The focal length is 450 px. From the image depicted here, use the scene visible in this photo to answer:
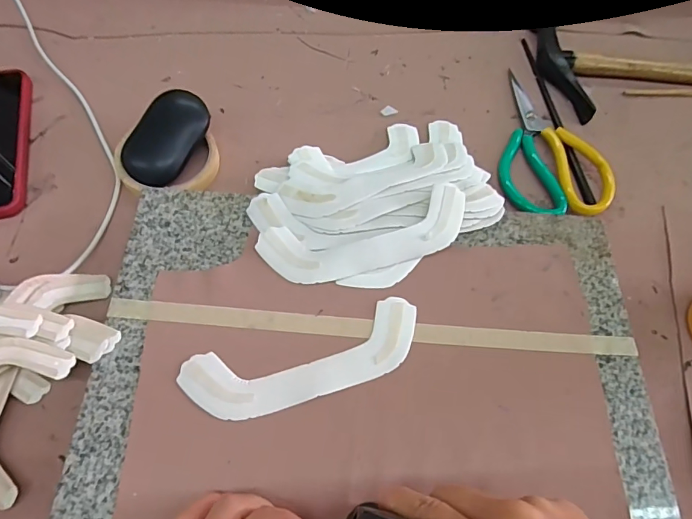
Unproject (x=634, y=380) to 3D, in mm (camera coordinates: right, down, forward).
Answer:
(211, 89, 332)

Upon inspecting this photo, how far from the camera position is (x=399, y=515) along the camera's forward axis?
210mm

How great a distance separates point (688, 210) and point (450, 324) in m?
0.279

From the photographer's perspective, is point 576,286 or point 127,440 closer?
point 127,440

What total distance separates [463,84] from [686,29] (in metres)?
0.297

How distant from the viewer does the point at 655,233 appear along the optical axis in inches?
16.56

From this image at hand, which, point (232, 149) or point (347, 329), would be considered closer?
point (347, 329)

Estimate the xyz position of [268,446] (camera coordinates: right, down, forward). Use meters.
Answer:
(-0.051, 0.122, 0.295)

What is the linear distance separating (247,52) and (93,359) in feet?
1.131

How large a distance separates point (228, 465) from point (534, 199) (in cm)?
34.5

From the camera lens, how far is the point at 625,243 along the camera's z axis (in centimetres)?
41.6

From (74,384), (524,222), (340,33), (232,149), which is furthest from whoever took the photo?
(340,33)

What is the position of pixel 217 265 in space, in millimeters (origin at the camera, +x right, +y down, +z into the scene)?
(-100, 5, 352)

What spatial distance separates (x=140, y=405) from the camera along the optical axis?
0.302 metres

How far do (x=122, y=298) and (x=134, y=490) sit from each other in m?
0.131

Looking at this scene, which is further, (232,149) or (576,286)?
(232,149)

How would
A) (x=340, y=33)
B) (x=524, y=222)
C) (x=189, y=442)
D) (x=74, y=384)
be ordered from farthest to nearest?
(x=340, y=33), (x=524, y=222), (x=74, y=384), (x=189, y=442)

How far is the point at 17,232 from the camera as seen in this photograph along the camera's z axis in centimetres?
38.1

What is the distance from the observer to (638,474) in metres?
0.305

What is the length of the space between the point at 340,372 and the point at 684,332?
29.1 cm

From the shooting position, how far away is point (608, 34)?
530 mm

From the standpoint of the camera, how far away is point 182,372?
313 millimetres

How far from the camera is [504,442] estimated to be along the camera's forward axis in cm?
30.1
